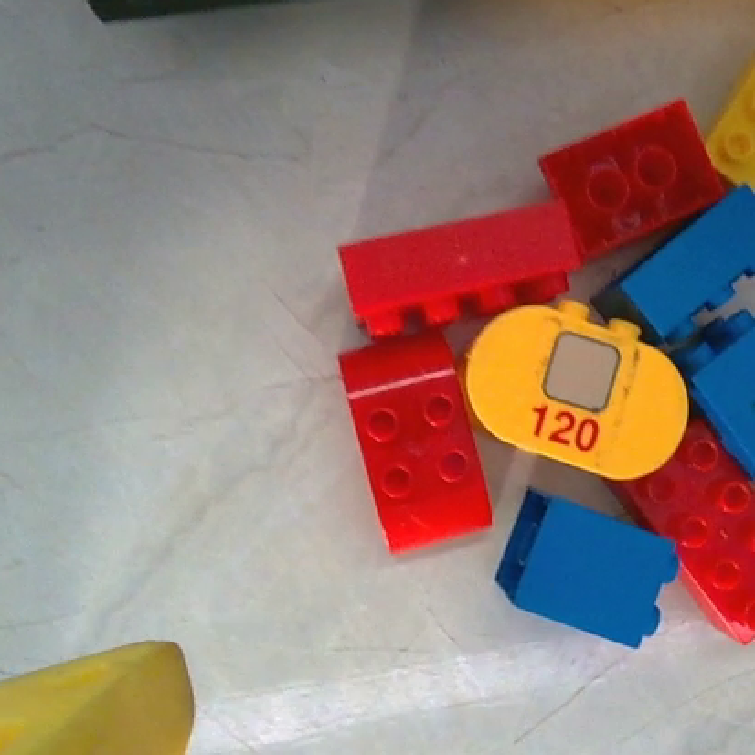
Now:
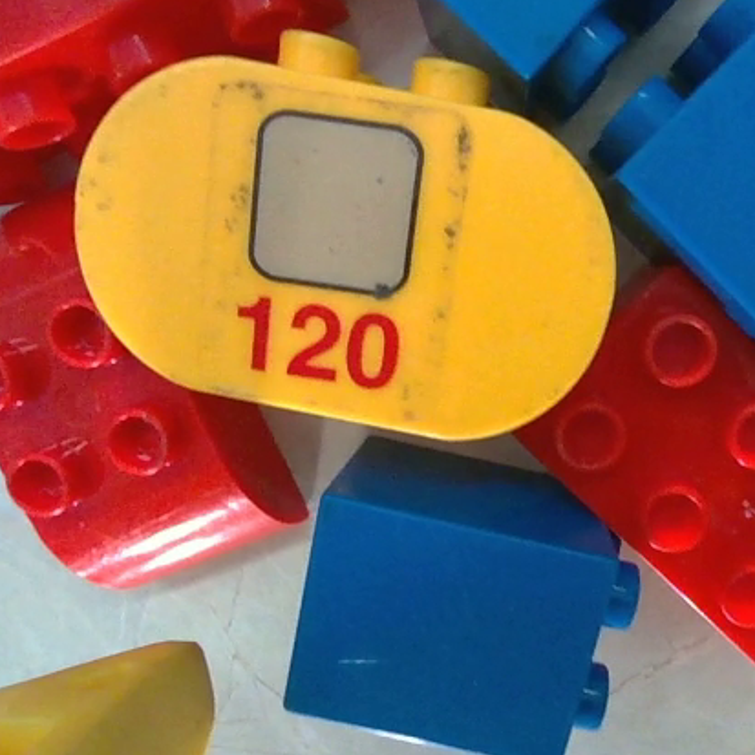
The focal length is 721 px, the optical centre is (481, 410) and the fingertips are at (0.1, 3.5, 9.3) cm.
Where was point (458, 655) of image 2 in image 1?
[599, 582]
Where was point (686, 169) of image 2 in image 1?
[718, 381]
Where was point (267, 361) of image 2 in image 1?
[541, 432]
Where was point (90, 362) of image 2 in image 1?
[439, 424]
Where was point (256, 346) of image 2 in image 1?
[538, 425]
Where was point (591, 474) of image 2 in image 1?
[659, 505]
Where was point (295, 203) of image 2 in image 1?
[565, 368]
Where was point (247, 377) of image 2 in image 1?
[531, 438]
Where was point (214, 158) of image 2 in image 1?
[536, 345]
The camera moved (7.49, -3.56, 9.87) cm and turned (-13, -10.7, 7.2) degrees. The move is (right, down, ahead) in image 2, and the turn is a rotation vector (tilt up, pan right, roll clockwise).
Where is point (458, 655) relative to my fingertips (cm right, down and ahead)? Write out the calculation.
Match in image 1: (599, 582)
Lens distortion: small
With the camera's turn undone = (599, 582) rotated by (13, 10.7, -7.2) degrees = (750, 395)
Parallax in x = 750 - 458 = 292 px
Pixels from centre = 750 - 481 = 269 px
Depth = (focal length · move right - pixels from centre · move ahead) / parallax = (721 · 7.49 - 269 · 9.87) / 292 = (5400.29 - 2655.03) / 292 = 2745.26 / 292 = 9.4 cm
Right of the camera = (x - centre x) · depth / focal length = (458 - 481) · 9.4 / 721 = -0.3 cm
Down from the camera = (y - centre y) · depth / focal length = (655 - 410) · 9.4 / 721 = 3.2 cm
From the fingertips = (right, down, depth) - fingertips = (-0.3, 3.2, 9.4) - (0.1, 3.5, 9.3) = (-0.4, -0.3, 0.1) cm
Would the fingertips close on that exact spot? yes
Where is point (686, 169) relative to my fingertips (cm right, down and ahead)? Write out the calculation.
Match in image 1: (718, 381)
Lens distortion: small
With the camera's turn undone = (718, 381) rotated by (13, 10.7, -7.2) degrees = (876, 159)
Parallax in x = 876 - 686 = 190 px
Pixels from centre = 876 - 481 = 395 px
Depth = (focal length · move right - pixels from centre · move ahead) / parallax = (721 · 7.49 - 395 · 9.87) / 190 = (5400.29 - 3898.65) / 190 = 1501.64 / 190 = 7.9 cm
Right of the camera = (x - centre x) · depth / focal length = (686 - 481) · 7.9 / 721 = 2.2 cm
Down from the camera = (y - centre y) · depth / focal length = (169 - 410) · 7.9 / 721 = -2.6 cm
From the fingertips = (right, down, depth) - fingertips = (2.2, -2.6, 7.9) - (0.1, 3.5, 9.3) = (2.1, -6.1, -1.4) cm
Would the fingertips close on that exact spot? no
